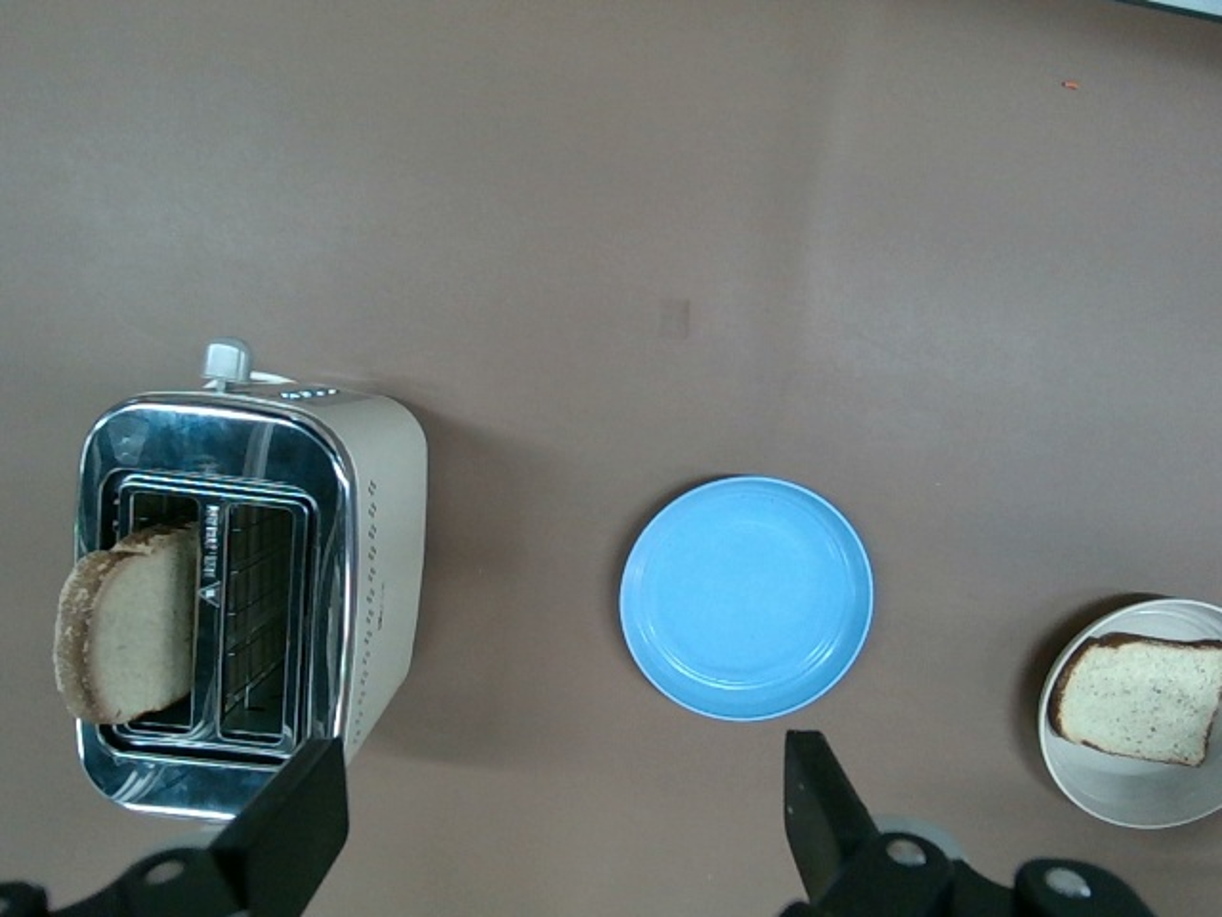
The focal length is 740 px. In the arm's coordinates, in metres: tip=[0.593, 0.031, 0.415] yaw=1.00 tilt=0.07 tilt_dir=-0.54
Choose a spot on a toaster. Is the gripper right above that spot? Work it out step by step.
Toaster: pixel (294, 478)
Where the gripper would land: (603, 459)
Gap right in the picture ≈ -0.163 m
Gap up in the picture ≈ 0.021 m, after correcting for the viewing angle (in raw pixels, the point is below the landing spot)
Picture right, in the arm's axes = (cos(yaw), sin(yaw)) = (cos(1.00), sin(1.00)) = (0.540, 0.841)
Picture up, in the arm's axes = (-sin(yaw), cos(yaw)) = (-0.841, 0.540)
Move = gap right × picture right + gap up × picture up = -0.163 × (0.540, 0.841) + 0.021 × (-0.841, 0.540) = (-0.106, -0.126) m
Goal = tip + move = (0.593, 0.031) + (-0.106, -0.126) = (0.487, -0.095) m
Length of the move = √((-0.106)² + (-0.126)²) = 0.165 m
Lined up (within 0.02 m)? 0.165 ≥ 0.02, so no
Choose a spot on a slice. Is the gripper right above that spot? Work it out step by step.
Slice: pixel (125, 625)
Where the gripper would land: (603, 459)
Gap right in the picture ≈ -0.248 m
Gap up in the picture ≈ -0.050 m
Picture right, in the arm's axes = (cos(yaw), sin(yaw)) = (cos(1.00), sin(1.00)) = (0.540, 0.841)
Picture up, in the arm's axes = (-sin(yaw), cos(yaw)) = (-0.841, 0.540)
Move = gap right × picture right + gap up × picture up = -0.248 × (0.540, 0.841) + (-0.050) × (-0.841, 0.540) = (-0.092, -0.236) m
Goal = tip + move = (0.593, 0.031) + (-0.092, -0.236) = (0.501, -0.205) m
Length of the move = √((-0.092)² + (-0.236)²) = 0.253 m
Lined up (within 0.02 m)? 0.253 ≥ 0.02, so no
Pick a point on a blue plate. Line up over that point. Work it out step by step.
Blue plate: pixel (749, 583)
Where the gripper would land: (603, 459)
Gap right in the picture ≈ 0.114 m
Gap up in the picture ≈ -0.102 m
Picture right, in the arm's axes = (cos(yaw), sin(yaw)) = (cos(1.00), sin(1.00)) = (0.540, 0.841)
Picture up, in the arm's axes = (-sin(yaw), cos(yaw)) = (-0.841, 0.540)
Move = gap right × picture right + gap up × picture up = 0.114 × (0.540, 0.841) + (-0.102) × (-0.841, 0.540) = (0.147, 0.041) m
Goal = tip + move = (0.593, 0.031) + (0.147, 0.041) = (0.740, 0.072) m
Length of the move = √(0.147² + 0.041²) = 0.153 m
Lined up to begin with (within 0.02 m)? 0.153 ≥ 0.02, so no
